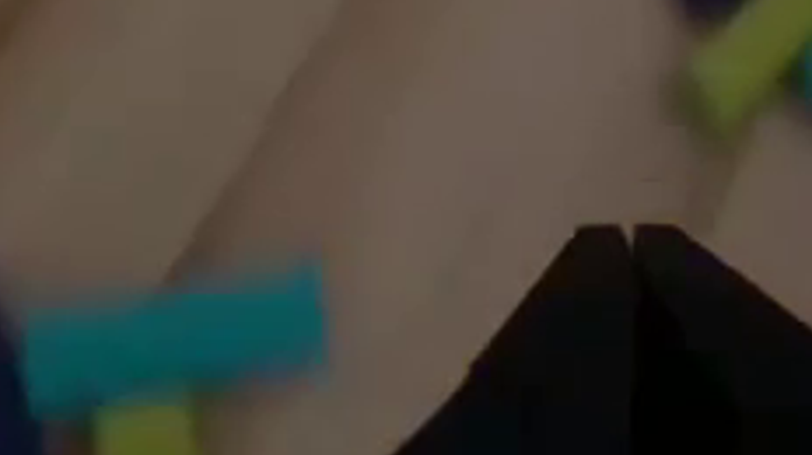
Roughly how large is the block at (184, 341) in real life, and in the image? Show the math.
Real span ≈ 7.5 cm
Endpoints: (22, 372), (324, 316)
Apparent span = √((324 - 22)² + (372 - 316)²) = 307 px
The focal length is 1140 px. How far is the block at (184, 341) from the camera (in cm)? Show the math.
Distance from the camera = focal length · real span / apparent span = 1140 · 7.5 / 307 = 27.9 cm
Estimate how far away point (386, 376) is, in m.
0.319
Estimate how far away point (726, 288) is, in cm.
9.1
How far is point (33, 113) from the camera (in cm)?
31.3
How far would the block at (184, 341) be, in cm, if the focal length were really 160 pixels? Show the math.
Distance from the camera = focal length · real span / apparent span = 160 · 7.5 / 307 = 3.9 cm
